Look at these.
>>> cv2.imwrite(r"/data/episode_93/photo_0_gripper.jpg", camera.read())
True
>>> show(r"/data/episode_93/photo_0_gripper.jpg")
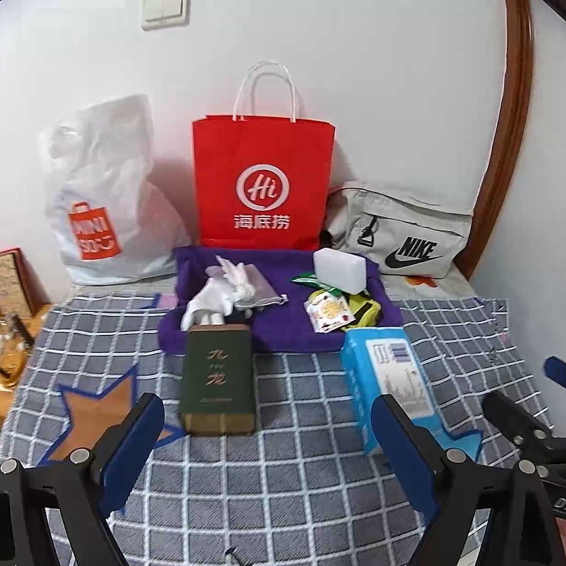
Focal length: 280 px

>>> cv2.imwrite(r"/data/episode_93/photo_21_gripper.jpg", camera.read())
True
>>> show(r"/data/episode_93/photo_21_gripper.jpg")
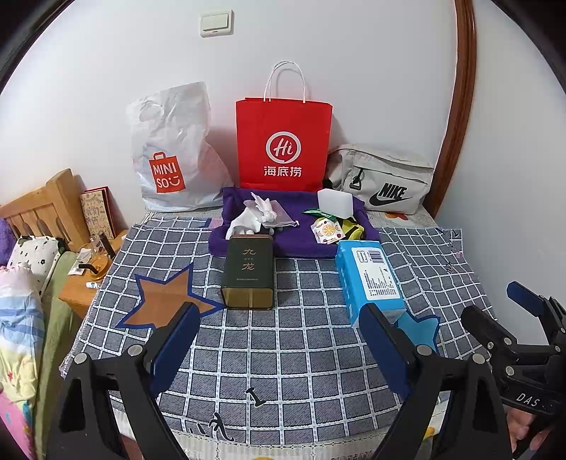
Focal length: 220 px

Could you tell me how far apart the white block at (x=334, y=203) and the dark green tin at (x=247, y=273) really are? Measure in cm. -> around 24.5 centimetres
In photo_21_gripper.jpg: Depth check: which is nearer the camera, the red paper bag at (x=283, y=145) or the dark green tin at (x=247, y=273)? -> the dark green tin
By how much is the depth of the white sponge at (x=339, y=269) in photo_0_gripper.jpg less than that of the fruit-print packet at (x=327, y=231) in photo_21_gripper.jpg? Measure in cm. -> 6.8 centimetres
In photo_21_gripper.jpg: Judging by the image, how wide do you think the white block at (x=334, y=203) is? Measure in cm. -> around 5.5 centimetres
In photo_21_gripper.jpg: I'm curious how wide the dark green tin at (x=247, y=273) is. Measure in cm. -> around 7.9 centimetres
